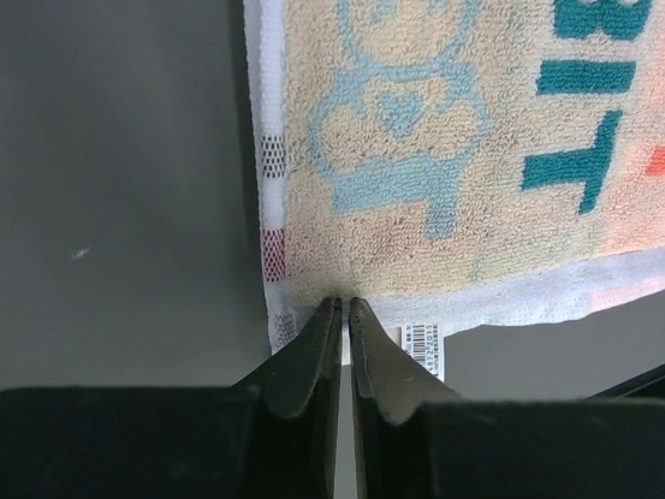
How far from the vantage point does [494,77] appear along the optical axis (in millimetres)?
136

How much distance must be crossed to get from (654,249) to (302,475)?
199 millimetres

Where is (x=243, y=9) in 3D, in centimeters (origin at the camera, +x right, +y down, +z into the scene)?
(-2.0, -5.5, 10.7)

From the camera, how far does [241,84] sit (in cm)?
11.3

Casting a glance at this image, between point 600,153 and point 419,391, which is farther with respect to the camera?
point 600,153

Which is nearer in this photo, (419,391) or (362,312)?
(419,391)

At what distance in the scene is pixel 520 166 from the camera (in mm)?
152

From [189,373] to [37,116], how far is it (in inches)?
3.22

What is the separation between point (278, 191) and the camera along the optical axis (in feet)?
0.421

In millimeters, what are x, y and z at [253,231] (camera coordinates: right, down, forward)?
(-22, -5, 132)

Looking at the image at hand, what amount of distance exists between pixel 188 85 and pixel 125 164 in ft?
0.078

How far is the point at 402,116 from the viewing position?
131 mm

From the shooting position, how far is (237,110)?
0.116 meters

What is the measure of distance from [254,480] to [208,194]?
91 millimetres

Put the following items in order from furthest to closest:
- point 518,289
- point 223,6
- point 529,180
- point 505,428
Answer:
point 518,289, point 529,180, point 223,6, point 505,428

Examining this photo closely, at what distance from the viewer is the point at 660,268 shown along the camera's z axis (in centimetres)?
20.1

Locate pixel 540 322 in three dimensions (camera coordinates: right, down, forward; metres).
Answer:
(0.089, 0.031, 0.199)

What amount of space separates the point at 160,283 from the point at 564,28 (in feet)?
0.453

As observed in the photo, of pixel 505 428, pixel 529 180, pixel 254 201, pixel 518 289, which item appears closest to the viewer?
pixel 505 428

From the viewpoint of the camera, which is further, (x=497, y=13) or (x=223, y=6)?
(x=497, y=13)

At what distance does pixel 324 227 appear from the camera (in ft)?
0.452

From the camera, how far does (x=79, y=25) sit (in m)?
0.097
